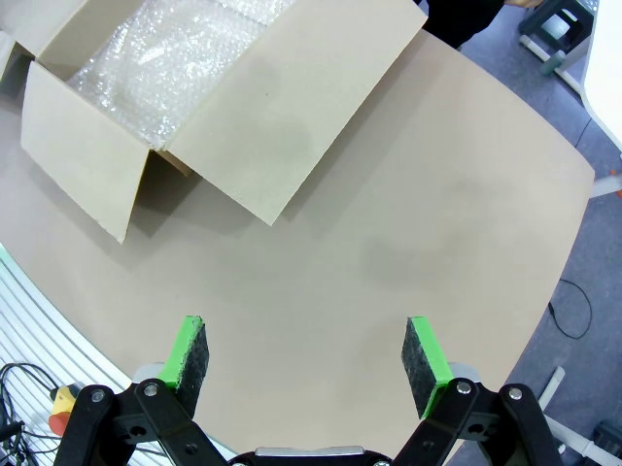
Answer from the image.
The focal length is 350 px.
**Question:** If you measured from the camera, how much farther would the spot at [317, 335] be than the spot at [268, 112]? Reply in plain English.
**Answer:** The spot at [317, 335] is 5.5cm farther back.

**Question:** So how far away from us is the spot at [217, 273] in this picture? Reply in plain English.
**Answer:** The spot at [217, 273] sits about 38.4cm away.

**Question:** Range to the spot at [492, 31]? Reply in plain English.
**Answer:** Somewhere near 129.7cm.

**Question:** Please report the distance between the lens and the spot at [256, 413]. Reply in plain English.
**Answer:** 37.1cm, roughly.

**Question:** What distance is there between the spot at [519, 40] and the spot at [268, 112]? Reply in plain English.
**Answer:** It's about 166.1cm.

